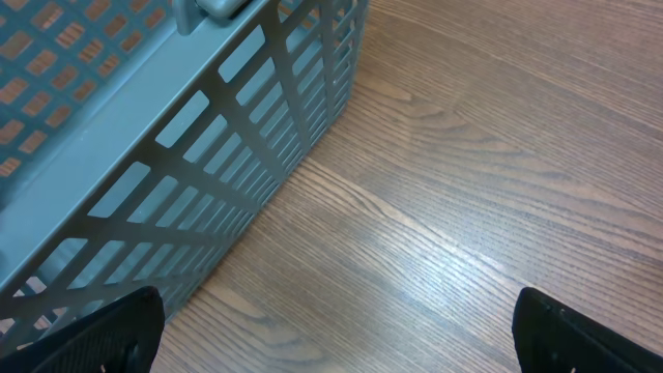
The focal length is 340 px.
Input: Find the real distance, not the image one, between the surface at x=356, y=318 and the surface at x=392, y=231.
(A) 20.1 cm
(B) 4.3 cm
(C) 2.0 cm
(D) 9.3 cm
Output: D
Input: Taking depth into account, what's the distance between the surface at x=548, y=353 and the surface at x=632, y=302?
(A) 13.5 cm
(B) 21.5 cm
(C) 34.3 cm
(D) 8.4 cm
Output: C
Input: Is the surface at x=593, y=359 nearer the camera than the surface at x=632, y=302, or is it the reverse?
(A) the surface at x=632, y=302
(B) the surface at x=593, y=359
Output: B
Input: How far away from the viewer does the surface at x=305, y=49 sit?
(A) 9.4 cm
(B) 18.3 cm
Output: B
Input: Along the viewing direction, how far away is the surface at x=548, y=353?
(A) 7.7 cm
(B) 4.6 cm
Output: A
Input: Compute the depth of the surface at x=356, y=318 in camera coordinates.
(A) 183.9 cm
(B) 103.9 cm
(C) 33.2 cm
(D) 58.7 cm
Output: C
